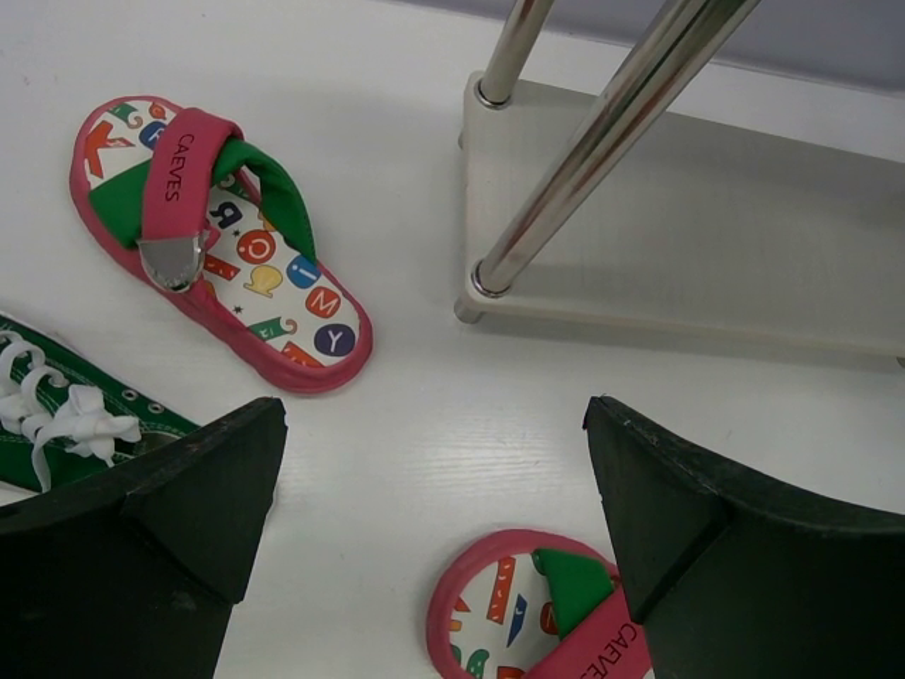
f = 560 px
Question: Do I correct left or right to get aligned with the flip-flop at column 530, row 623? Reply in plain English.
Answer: The answer is right.

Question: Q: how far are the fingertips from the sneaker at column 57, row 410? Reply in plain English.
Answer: 24.4 centimetres.

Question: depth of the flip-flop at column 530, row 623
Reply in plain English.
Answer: It's about 35.9 centimetres away.

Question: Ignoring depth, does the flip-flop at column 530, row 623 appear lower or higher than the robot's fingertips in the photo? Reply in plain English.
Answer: In the photo, the flip-flop at column 530, row 623 appears lower than the robot's fingertips.

